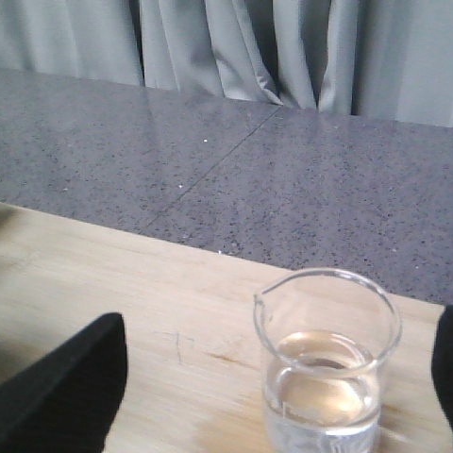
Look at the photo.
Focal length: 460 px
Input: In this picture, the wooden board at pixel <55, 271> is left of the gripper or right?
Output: left
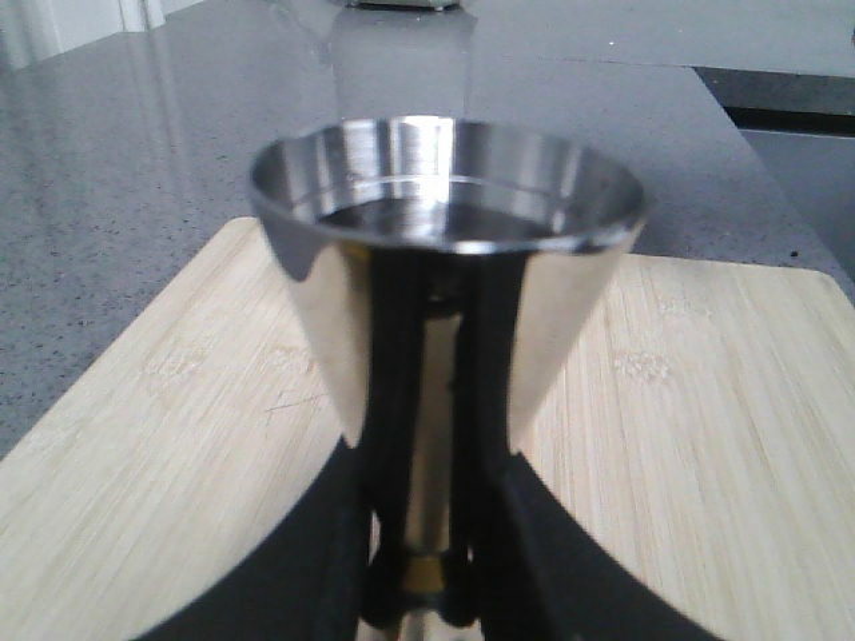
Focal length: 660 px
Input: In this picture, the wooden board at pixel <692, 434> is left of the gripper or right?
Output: right
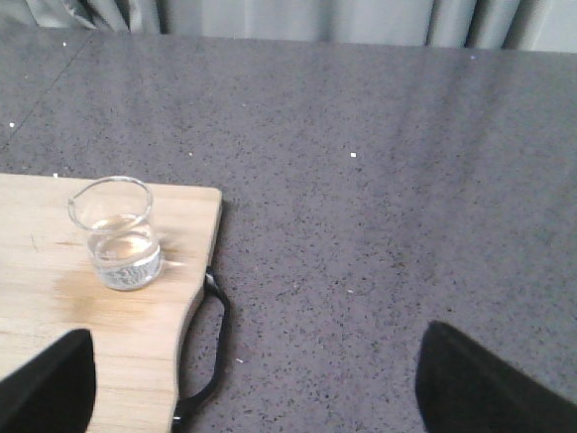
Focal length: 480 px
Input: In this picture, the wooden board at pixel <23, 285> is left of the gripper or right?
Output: left
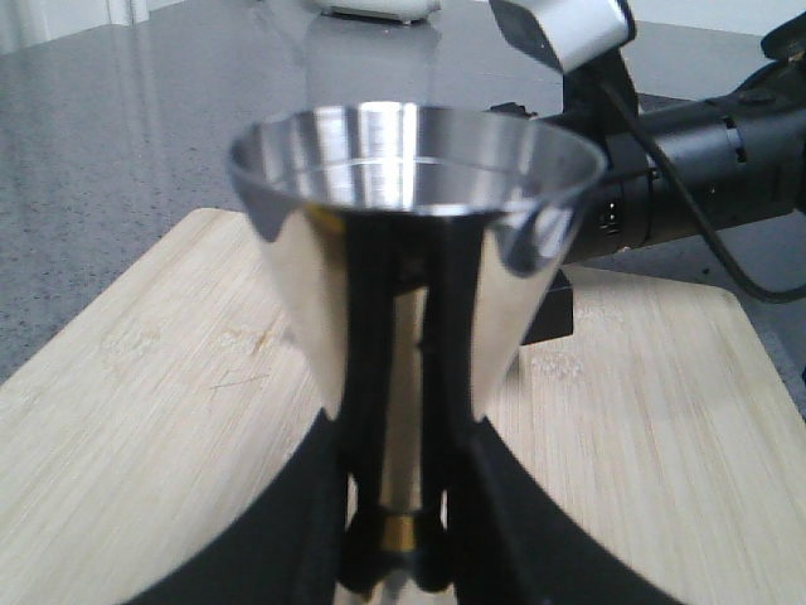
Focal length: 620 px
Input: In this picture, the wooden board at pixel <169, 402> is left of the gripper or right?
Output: left
